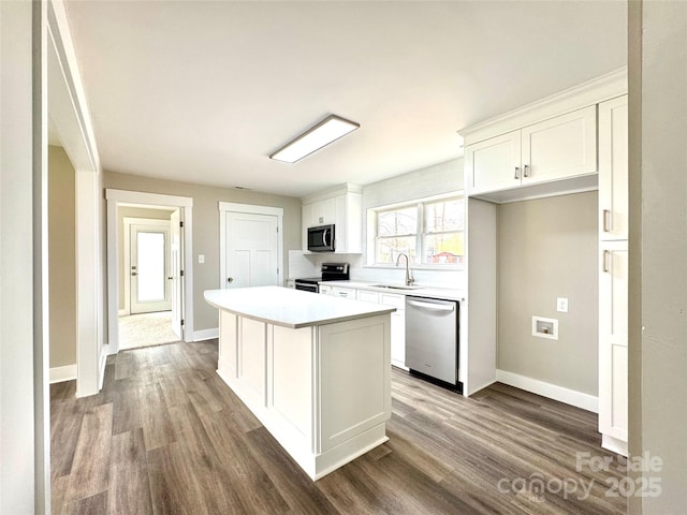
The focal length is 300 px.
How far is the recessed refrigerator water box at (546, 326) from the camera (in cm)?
265.4
